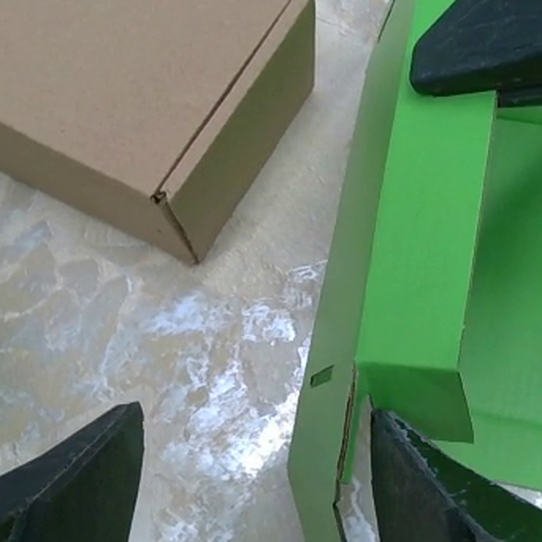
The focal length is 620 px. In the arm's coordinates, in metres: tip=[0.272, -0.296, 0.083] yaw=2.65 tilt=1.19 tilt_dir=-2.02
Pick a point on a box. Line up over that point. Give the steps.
Box: pixel (129, 73)
Spot straight below the gripper: (284, 458)
Error right in the picture ≈ -0.045 m
Error up in the picture ≈ 0.118 m
Picture right, in the arm's axes = (cos(yaw), sin(yaw)) = (cos(2.65), sin(2.65)) = (-0.882, 0.472)
Picture up, in the arm's axes = (-sin(yaw), cos(yaw)) = (-0.472, -0.882)
Move = error right × picture right + error up × picture up = -0.045 × (-0.882, 0.472) + 0.118 × (-0.472, -0.882) = (-0.016, -0.125) m
New position = tip + move = (0.272, -0.296) + (-0.016, -0.125) = (0.256, -0.421) m
Length of the move = √((-0.016)² + (-0.125)²) = 0.126 m
Lined up before the move (within 0.02 m)? 0.126 ≥ 0.02, so no
